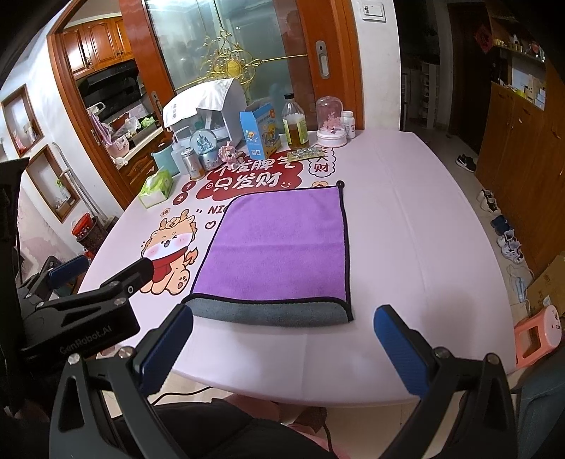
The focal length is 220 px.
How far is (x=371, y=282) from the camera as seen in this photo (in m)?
0.343

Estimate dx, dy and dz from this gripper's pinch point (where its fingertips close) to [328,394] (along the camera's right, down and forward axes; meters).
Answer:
(0.063, 0.176, 0.115)

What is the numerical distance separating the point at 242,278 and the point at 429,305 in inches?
13.35

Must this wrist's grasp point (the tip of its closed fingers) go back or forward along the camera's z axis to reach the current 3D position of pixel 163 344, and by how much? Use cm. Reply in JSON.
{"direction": "back", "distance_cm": 5.1}

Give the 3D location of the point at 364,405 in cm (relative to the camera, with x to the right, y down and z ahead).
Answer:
(11.5, 22.9, 22.5)

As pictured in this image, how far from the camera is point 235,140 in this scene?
0.762 metres

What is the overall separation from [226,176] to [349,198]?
0.405m

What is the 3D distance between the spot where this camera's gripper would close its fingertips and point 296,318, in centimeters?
20.5

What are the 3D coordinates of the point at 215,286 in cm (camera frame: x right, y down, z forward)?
(-13.0, 8.2, 39.2)

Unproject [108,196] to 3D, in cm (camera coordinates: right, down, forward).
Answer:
(-137.4, -36.3, 126.0)

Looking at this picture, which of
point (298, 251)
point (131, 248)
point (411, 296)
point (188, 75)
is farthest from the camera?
point (188, 75)

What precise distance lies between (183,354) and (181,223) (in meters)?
0.360

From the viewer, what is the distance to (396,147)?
0.624 m

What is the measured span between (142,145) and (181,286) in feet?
5.593

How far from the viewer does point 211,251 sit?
45.4cm

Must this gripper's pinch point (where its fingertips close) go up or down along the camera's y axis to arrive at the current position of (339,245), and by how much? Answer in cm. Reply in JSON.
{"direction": "up", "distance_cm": 3.1}

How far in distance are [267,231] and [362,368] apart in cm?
32.3

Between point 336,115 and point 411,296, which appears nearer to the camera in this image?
point 411,296

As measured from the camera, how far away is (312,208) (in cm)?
48.2

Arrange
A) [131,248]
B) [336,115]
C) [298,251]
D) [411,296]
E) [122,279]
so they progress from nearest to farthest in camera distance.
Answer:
[122,279]
[411,296]
[298,251]
[131,248]
[336,115]

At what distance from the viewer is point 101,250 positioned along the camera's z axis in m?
0.574

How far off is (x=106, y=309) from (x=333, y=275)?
1.105 feet

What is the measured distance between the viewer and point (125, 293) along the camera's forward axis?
10.6 centimetres

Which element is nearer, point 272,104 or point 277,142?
point 277,142

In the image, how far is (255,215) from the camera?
19.76 inches

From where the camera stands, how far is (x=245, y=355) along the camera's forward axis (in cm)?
30.4
